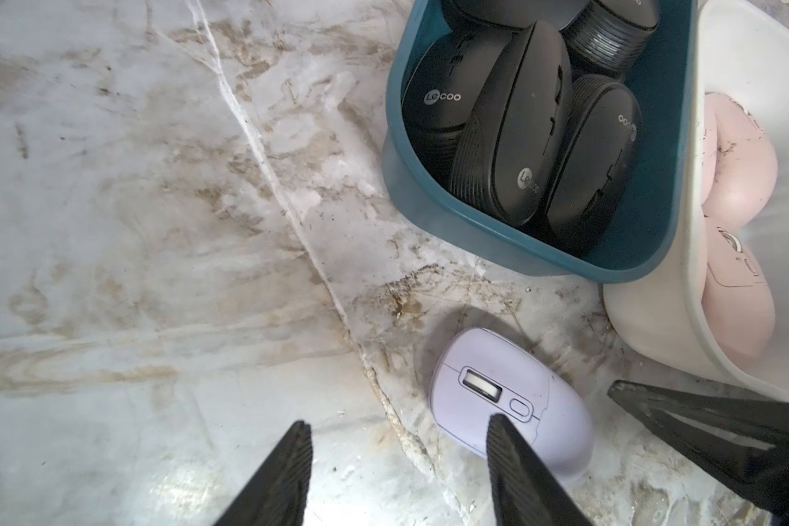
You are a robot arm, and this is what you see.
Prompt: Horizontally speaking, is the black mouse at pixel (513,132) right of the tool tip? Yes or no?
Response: Yes

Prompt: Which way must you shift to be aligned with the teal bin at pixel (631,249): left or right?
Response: Right.

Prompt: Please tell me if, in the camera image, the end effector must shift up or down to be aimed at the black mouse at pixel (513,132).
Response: Move the hand up.

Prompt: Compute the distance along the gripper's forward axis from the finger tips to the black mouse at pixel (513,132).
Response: About 3 inches.

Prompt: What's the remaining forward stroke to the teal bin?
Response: 4 inches in the pointing direction.

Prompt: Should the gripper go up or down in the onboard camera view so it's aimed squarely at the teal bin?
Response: Up, in the camera frame.

